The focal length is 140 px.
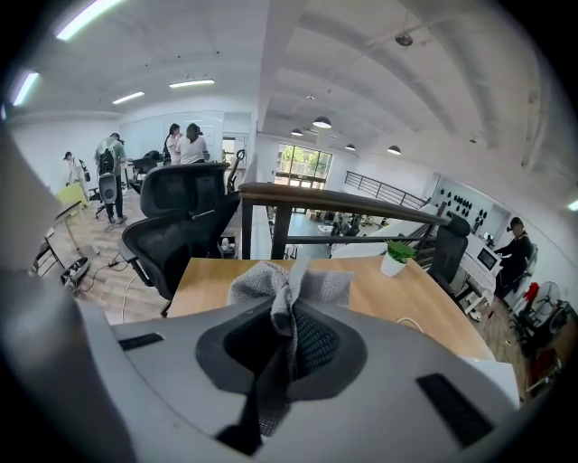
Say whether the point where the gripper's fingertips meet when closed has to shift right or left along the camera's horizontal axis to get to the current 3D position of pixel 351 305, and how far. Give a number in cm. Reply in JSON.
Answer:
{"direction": "right", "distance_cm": 22.2}

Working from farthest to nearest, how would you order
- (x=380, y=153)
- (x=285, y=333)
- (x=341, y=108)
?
(x=380, y=153)
(x=341, y=108)
(x=285, y=333)

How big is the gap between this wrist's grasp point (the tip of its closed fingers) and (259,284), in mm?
19

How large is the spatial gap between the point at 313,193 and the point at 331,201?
91mm

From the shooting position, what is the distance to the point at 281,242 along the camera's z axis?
63.6cm

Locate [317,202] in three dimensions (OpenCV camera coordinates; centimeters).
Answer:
(11.8, -11.9, 55.2)

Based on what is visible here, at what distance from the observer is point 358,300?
431 millimetres

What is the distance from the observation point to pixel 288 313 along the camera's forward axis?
86 millimetres

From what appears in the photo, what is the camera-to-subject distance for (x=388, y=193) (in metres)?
5.323

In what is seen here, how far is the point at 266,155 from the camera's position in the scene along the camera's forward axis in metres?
5.811

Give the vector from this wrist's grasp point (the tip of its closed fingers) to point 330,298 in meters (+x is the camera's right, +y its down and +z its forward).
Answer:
(0.044, 0.006, 0.003)

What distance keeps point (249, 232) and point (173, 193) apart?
322mm

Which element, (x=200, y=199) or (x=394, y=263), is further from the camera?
(x=394, y=263)

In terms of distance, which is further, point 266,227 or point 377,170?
point 377,170

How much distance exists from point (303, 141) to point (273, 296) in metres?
6.999

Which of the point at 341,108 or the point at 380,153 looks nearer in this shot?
the point at 341,108

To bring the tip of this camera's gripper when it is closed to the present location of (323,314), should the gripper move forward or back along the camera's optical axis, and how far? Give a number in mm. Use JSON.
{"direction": "back", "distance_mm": 37}

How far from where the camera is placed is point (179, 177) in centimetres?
32.8

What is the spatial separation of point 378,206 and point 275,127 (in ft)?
20.567

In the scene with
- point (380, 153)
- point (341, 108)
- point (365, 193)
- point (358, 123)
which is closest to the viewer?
point (341, 108)

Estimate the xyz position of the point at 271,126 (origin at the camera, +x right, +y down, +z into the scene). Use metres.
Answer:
(-0.737, -4.475, 5.010)

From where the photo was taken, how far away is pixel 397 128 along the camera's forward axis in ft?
12.943

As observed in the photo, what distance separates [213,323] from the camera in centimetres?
5.8

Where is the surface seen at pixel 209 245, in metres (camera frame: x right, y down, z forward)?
(-0.463, 0.085, 0.742)

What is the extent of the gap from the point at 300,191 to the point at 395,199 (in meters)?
6.621

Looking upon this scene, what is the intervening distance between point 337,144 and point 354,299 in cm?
718.5

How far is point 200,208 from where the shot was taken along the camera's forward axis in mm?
402
